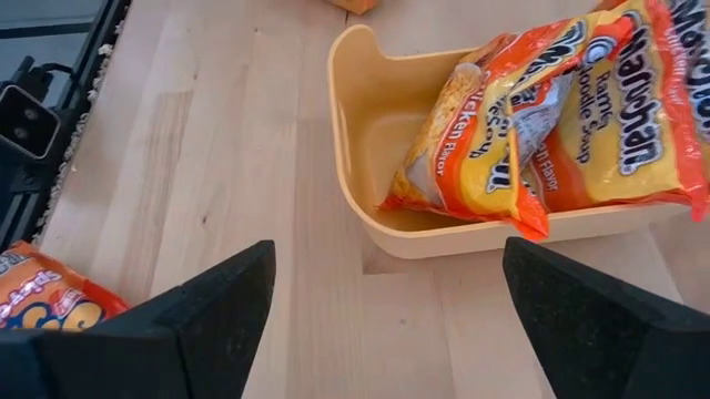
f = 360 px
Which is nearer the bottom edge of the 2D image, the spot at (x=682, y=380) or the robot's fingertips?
The spot at (x=682, y=380).
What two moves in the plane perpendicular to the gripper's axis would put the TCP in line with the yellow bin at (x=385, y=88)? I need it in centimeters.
Right: 1.1 cm, then up: 3.9 cm.
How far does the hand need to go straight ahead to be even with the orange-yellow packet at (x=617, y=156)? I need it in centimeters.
Roughly 6.2 cm.
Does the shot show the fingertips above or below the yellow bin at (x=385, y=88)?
Below.
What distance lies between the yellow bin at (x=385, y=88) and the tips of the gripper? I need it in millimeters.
Roughly 181 mm.
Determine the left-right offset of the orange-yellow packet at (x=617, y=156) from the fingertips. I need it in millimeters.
Right: 108 mm.
